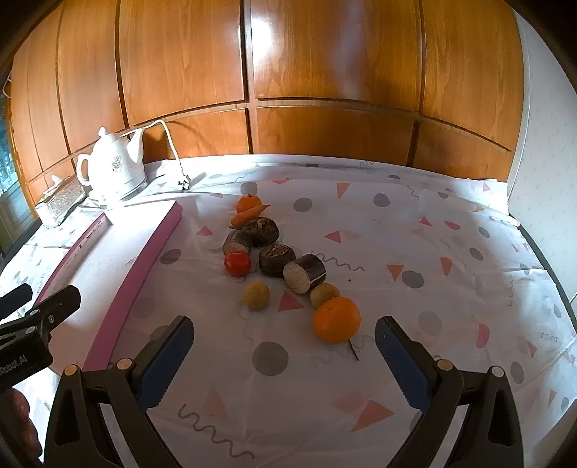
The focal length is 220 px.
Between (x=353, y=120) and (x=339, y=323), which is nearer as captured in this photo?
(x=339, y=323)

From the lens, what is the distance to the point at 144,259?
0.766 ft

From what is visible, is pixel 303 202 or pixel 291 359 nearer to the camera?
pixel 291 359

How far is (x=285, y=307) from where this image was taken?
210 mm

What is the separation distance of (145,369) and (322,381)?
0.444 ft

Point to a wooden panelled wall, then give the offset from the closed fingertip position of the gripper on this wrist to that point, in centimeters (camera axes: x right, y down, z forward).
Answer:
[325, 72], offset (8.5, -40.7, 21.3)

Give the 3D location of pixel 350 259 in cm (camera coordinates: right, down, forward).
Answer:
(8.1, 1.0, 26.0)

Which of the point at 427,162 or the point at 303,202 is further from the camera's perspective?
the point at 427,162

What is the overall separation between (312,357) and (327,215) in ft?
0.719

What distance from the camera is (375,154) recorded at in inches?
17.70

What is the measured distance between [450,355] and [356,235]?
0.199 metres

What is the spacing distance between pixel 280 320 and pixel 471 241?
345mm

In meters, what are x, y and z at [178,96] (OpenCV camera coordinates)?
(-0.252, -0.372, 0.394)

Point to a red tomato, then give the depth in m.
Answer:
[237, 264], 0.232 m

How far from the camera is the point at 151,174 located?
1.610 feet

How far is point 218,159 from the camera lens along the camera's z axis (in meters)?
0.467

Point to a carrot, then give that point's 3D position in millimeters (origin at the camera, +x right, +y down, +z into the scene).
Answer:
(249, 215), at (-46, -48, 296)

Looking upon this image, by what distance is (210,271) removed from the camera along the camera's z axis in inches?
9.55

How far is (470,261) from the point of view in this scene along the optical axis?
245 millimetres

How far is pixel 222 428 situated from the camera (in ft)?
0.392
